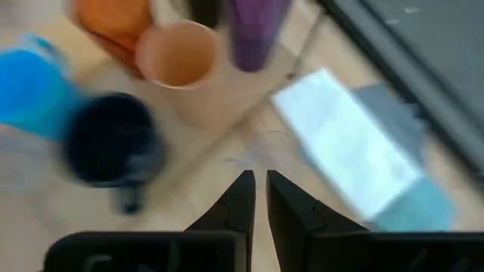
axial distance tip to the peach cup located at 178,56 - 19.2 cm
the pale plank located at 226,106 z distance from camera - 36.0 cm
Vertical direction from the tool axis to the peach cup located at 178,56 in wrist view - Up
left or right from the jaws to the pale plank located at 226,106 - Left
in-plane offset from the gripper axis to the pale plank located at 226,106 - 3.1 cm to the left; 2.8 cm down
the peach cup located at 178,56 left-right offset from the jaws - 8.0 cm to the left
